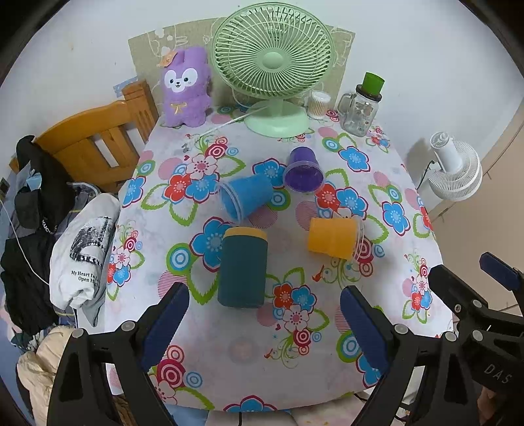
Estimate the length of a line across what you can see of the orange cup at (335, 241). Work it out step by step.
Real span ≈ 6.2 cm
Opposite edges: (335, 217), (335, 257)
Span in the image = 257 − 217 = 40 px
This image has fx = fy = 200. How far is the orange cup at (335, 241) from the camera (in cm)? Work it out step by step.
Depth = focal length × real span ÷ span in the image = 200 × 6.2 ÷ 40 = 31.0 cm
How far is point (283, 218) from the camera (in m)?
0.363
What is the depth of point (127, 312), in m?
0.270
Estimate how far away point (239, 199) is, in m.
0.302
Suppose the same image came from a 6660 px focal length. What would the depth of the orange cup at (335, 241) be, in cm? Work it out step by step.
Depth = focal length × real span ÷ span in the image = 6660 × 6.2 ÷ 40 = 1032.3 cm
